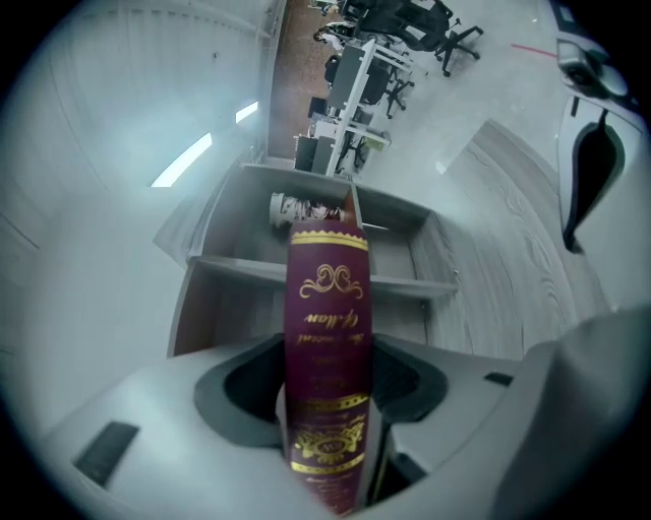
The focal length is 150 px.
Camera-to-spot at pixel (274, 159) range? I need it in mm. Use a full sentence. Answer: Seen from the camera, the spot at pixel (274, 159) lies at a depth of 4336 mm.
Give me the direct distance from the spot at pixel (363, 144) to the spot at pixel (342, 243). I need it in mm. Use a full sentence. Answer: Taking depth into account, the spot at pixel (363, 144) and the spot at pixel (342, 243) are 3441 mm apart.
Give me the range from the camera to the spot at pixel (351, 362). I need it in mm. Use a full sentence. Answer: In this image, the depth of the spot at pixel (351, 362) is roughly 67 mm.
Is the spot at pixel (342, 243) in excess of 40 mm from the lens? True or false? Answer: True
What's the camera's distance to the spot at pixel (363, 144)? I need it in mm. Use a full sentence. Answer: The distance between the lens and the spot at pixel (363, 144) is 2566 mm.
